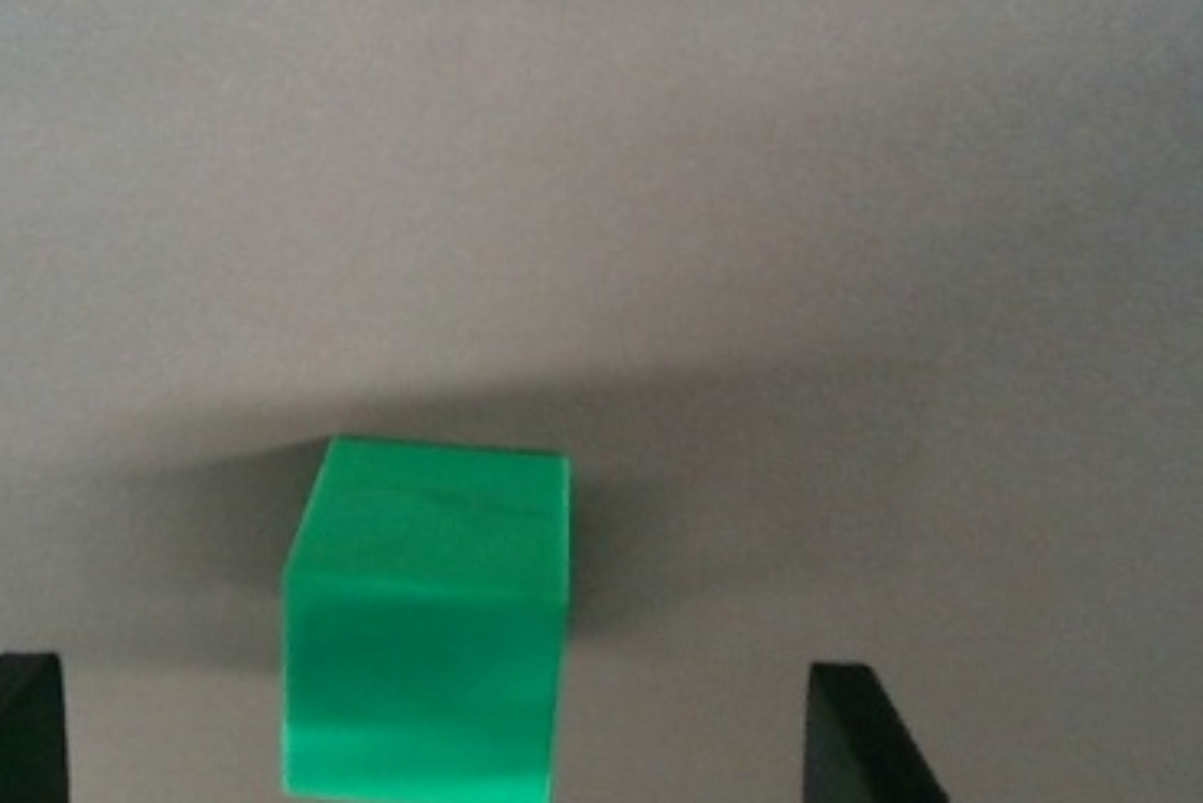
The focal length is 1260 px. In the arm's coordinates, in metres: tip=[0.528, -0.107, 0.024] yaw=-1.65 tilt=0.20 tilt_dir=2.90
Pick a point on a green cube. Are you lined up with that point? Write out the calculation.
Green cube: at (427, 622)
Going straight down, the gripper lands at: (438, 740)
Gap right in the picture ≈ 0.001 m
Gap up in the picture ≈ 0.025 m
Picture right, in the arm's axes = (cos(yaw), sin(yaw)) = (cos(-1.65), sin(-1.65)) = (-0.079, -0.997)
Picture up, in the arm's axes = (-sin(yaw), cos(yaw)) = (0.997, -0.079)
Move = gap right * picture right + gap up * picture up = 0.001 * (-0.079, -0.997) + 0.025 * (0.997, -0.079) = (0.025, -0.003) m
Goal = tip + move = (0.528, -0.107) + (0.025, -0.003) = (0.553, -0.110) m
Distance to move = sqrt(0.025^2 + (-0.003)^2) = 0.025 m
Lined up (within 0.02 m)? 0.025 >= 0.02, so no
